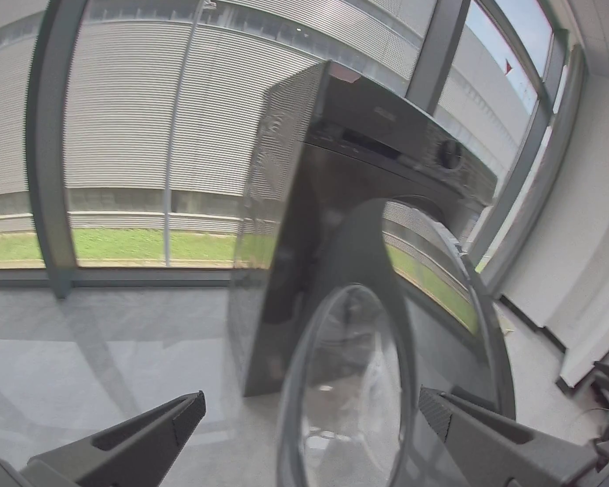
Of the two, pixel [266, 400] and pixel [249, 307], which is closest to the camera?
In this photo, of pixel [266, 400] and pixel [249, 307], the one closer to the camera is pixel [249, 307].
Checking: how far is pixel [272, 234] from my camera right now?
Pixel [272, 234] has a depth from the camera of 376 millimeters.
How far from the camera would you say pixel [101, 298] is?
The distance from the camera to pixel [101, 298] is 756 millimeters.
